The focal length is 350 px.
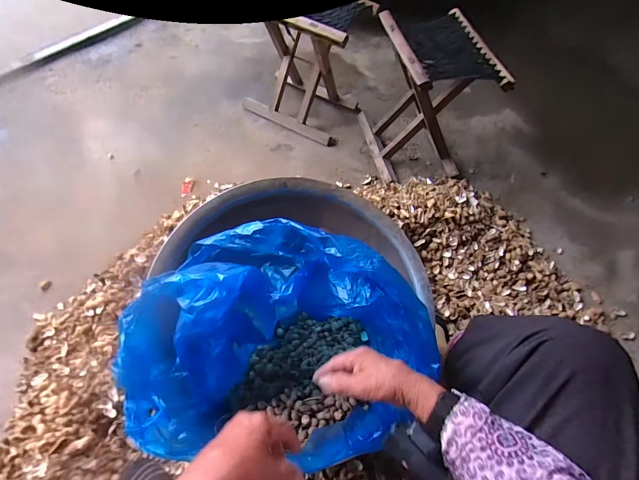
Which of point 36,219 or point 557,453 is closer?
point 557,453

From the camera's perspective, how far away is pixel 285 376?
0.56 meters

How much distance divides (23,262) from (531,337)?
1.02 metres

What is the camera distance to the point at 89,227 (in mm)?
856

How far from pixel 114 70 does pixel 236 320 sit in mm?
1068

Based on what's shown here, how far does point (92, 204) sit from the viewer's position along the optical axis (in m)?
0.89

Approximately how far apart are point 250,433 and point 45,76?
4.188 ft

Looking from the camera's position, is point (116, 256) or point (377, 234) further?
point (116, 256)

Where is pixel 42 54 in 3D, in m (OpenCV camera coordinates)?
(-0.872, -0.585, 1.113)

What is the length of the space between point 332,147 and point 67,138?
29.36 inches

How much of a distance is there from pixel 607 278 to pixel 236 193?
881mm

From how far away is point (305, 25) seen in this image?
825 mm

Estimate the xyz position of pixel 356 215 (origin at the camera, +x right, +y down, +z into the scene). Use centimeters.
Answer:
(7.0, -4.5, 64.2)

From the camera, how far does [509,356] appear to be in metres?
0.41

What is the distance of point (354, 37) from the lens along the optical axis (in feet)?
4.28

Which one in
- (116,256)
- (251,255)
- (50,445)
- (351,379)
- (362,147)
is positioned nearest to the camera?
(351,379)

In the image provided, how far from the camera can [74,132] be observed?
98.8 cm

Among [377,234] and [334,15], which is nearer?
[377,234]

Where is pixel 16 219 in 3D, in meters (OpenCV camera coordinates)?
(-0.742, -0.050, 0.858)

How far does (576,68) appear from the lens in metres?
1.38

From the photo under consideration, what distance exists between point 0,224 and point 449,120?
125.5 cm

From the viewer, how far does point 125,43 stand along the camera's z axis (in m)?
1.18

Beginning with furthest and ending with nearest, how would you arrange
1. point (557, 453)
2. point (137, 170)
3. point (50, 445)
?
point (137, 170)
point (50, 445)
point (557, 453)
